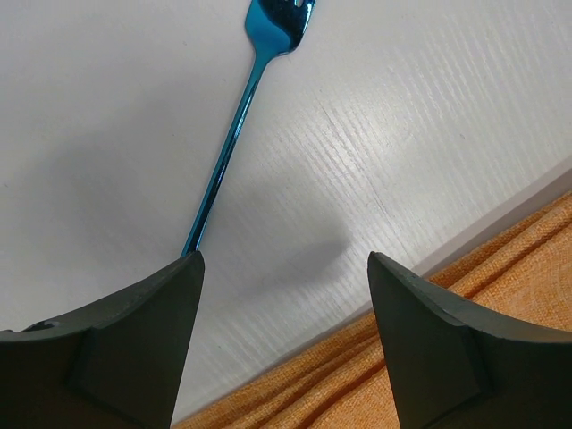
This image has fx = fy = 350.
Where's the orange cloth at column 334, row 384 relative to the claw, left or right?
Right.
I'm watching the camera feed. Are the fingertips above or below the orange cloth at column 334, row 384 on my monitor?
Above.
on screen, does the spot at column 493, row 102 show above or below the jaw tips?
Above.
